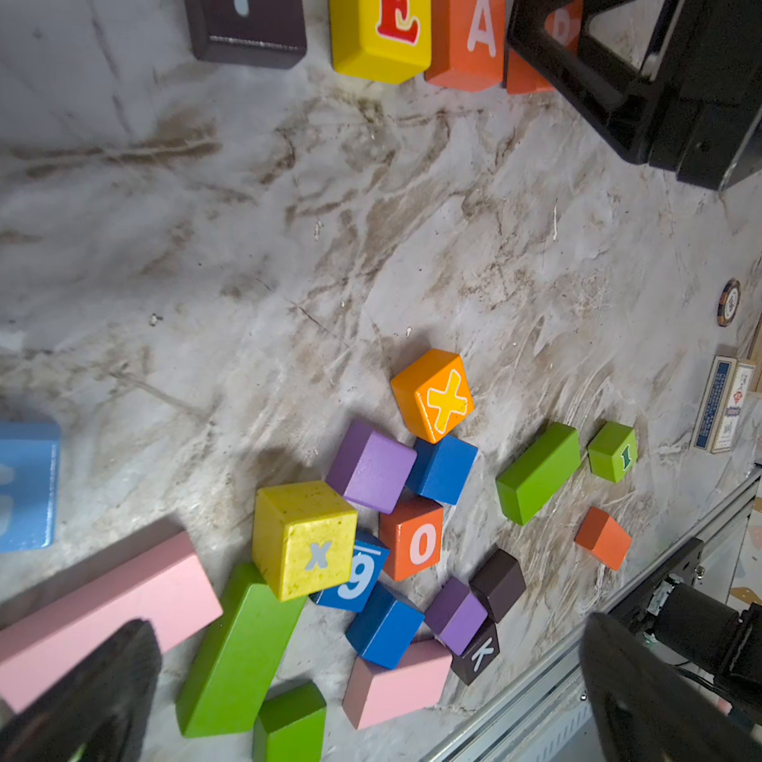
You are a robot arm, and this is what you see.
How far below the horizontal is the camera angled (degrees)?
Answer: 52 deg
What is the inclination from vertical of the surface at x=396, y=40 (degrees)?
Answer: 86 deg
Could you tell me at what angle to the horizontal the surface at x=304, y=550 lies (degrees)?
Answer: 1 deg
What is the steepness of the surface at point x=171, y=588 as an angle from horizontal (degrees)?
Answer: 1 deg
